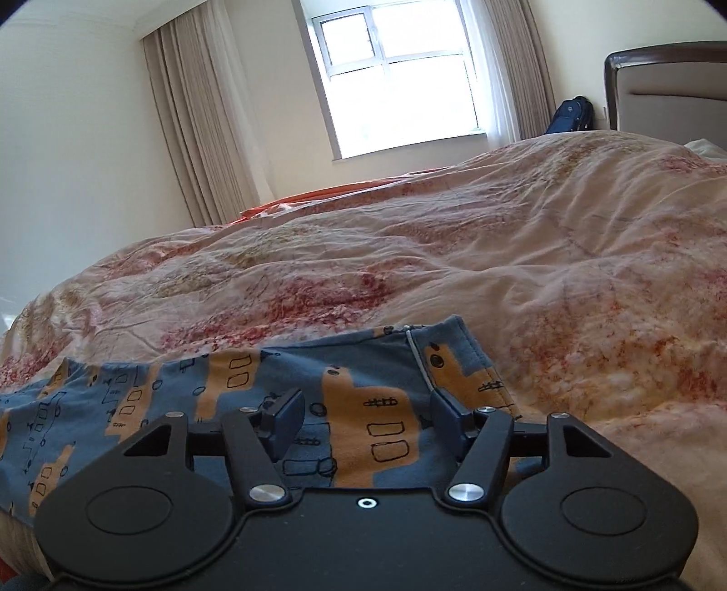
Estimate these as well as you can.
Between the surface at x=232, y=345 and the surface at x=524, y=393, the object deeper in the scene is the surface at x=232, y=345.
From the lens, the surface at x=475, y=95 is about 2.731 m away.
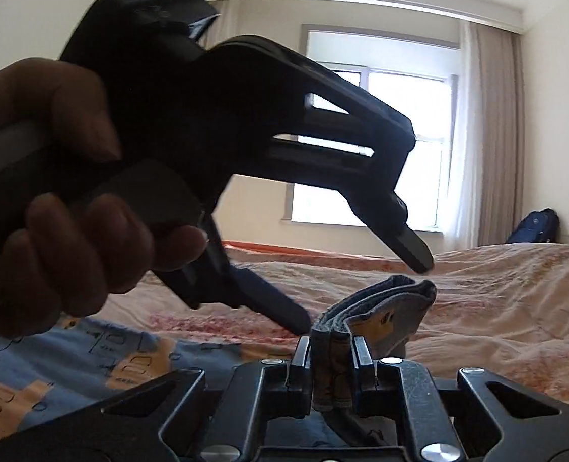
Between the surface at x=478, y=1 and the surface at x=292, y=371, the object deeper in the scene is the surface at x=478, y=1.
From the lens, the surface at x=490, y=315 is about 0.393 m away.
